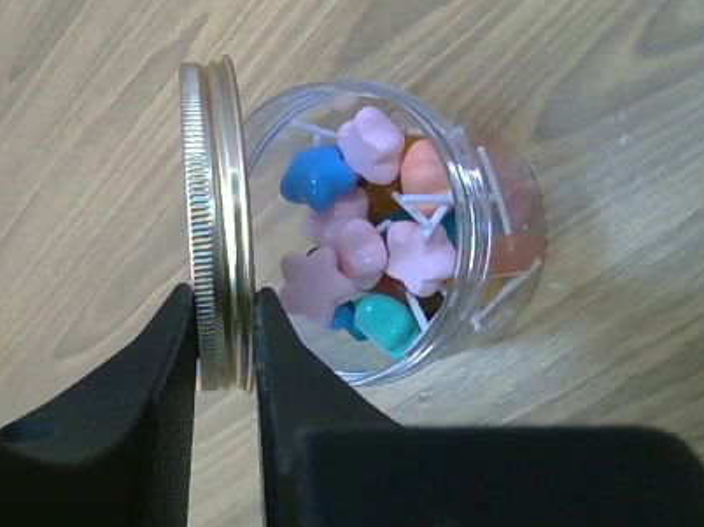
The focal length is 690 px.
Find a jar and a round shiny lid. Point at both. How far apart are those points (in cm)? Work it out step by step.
Jar: at (492, 224), depth ≈ 18.3 cm
Round shiny lid: at (221, 252), depth ≈ 13.4 cm
Offset across the image ≈ 7.0 cm
Depth offset = 18.3 − 13.4 = 4.9 cm
Straight-line distance = √(offset across the image² + depth offset²) = √(7.0² + 4.9²) = 8.5 cm
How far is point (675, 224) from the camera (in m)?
0.184
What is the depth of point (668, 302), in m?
0.185
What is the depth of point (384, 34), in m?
0.239
